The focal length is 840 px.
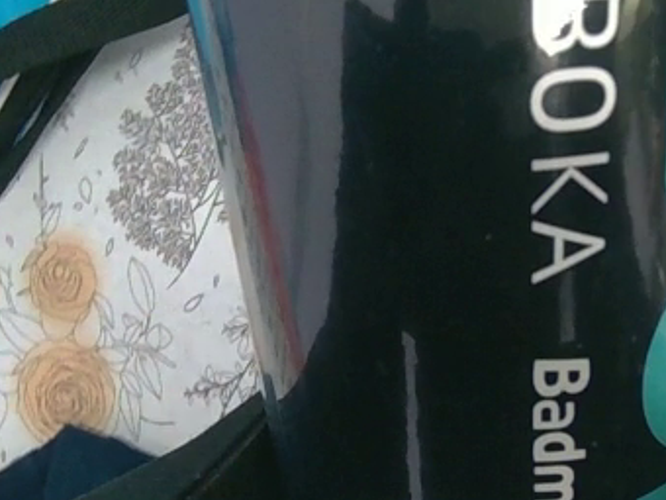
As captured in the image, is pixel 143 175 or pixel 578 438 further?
pixel 143 175

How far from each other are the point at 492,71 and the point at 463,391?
0.032 metres

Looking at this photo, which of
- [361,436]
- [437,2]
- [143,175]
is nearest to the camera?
[437,2]

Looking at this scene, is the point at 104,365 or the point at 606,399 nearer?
the point at 606,399

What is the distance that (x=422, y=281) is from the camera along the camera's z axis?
78 mm

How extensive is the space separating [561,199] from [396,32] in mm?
20

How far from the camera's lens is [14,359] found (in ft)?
1.085

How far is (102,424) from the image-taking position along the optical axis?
1.044ft

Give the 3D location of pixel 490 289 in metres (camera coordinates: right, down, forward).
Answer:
(0.015, 0.004, 0.077)

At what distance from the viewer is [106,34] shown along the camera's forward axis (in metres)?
0.295

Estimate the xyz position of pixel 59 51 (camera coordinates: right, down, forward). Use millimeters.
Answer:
(-84, -62, 294)

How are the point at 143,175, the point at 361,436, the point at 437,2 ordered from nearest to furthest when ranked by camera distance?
the point at 437,2
the point at 361,436
the point at 143,175

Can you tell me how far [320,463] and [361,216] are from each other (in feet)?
0.115

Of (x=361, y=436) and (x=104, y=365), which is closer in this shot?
(x=361, y=436)

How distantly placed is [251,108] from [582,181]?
0.031m

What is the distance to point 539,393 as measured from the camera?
81 mm

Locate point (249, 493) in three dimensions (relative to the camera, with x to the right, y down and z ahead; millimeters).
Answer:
(-10, 31, 111)

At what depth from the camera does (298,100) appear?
0.250 feet

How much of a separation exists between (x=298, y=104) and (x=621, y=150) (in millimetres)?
28

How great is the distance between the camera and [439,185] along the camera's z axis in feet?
0.239

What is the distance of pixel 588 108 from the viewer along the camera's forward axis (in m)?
0.068

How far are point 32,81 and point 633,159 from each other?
26.9 centimetres

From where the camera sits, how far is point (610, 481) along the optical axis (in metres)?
0.088
